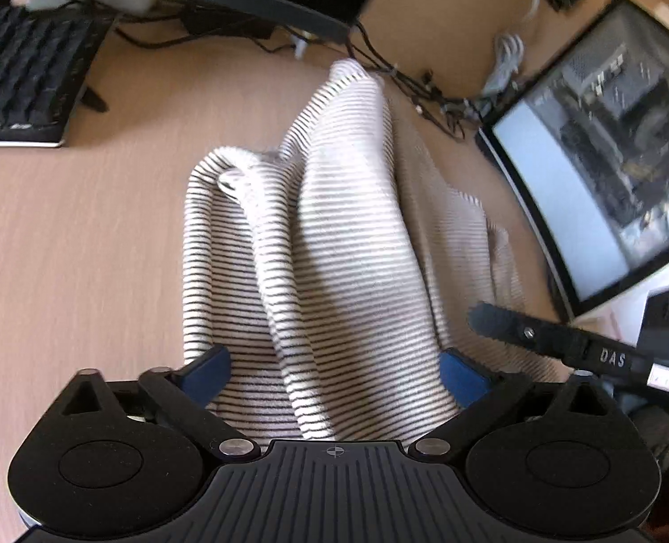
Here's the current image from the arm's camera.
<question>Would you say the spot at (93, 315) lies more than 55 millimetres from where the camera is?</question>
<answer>yes</answer>
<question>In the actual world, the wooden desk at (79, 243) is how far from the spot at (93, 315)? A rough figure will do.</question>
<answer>43 millimetres</answer>
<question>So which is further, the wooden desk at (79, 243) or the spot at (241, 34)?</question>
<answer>the spot at (241, 34)</answer>
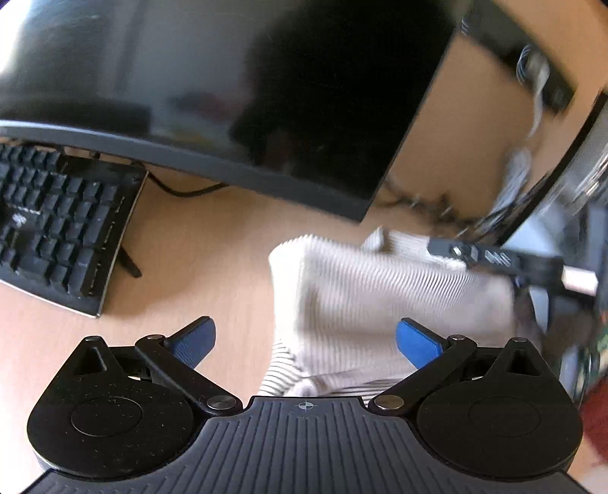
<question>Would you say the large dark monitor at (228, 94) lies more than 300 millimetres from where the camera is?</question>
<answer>no</answer>
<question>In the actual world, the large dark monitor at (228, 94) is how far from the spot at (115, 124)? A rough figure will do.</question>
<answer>96 millimetres</answer>
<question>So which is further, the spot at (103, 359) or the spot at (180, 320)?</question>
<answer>the spot at (180, 320)</answer>
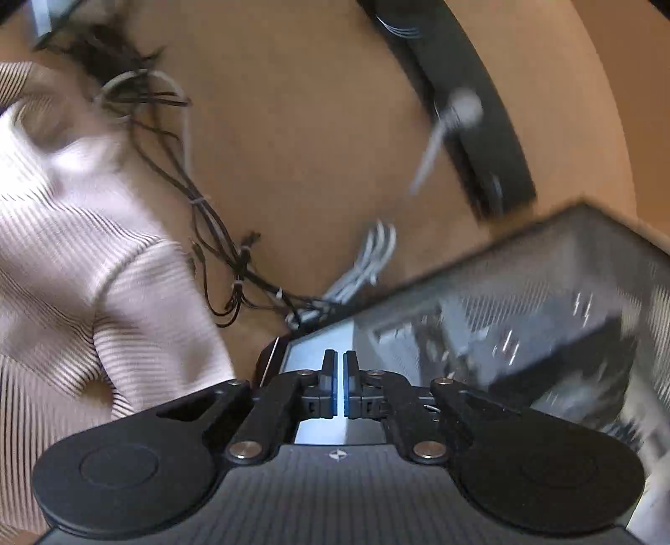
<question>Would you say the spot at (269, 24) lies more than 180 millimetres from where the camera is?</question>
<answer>yes</answer>
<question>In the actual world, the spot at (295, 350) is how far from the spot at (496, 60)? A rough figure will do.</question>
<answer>405 millimetres</answer>
